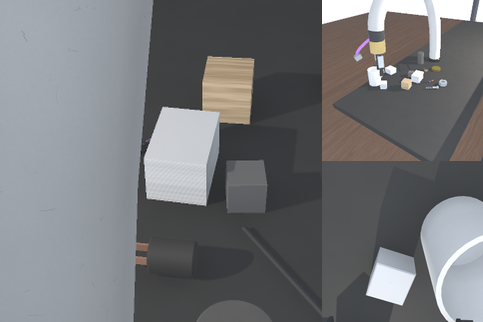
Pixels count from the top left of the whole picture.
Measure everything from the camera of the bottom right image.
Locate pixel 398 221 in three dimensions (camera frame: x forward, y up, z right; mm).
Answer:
(195, 18, -4)

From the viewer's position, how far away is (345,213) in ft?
0.63

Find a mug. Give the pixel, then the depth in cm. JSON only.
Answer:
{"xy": [479, 269], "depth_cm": 19.1}

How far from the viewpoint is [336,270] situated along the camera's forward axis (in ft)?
0.70

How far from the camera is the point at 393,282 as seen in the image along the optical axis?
0.18 m

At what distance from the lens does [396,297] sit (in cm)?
18.4

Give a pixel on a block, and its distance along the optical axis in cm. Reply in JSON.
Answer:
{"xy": [391, 276], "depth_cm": 17.6}

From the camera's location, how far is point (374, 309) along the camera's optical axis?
0.23m

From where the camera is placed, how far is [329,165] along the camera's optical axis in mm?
176

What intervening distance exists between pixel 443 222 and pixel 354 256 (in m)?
0.10

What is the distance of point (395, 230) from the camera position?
7.80 inches

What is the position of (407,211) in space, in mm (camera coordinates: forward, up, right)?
(191, 27, 4)

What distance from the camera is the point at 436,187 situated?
184mm

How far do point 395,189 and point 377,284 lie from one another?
84mm

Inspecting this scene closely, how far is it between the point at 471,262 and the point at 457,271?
0.064ft
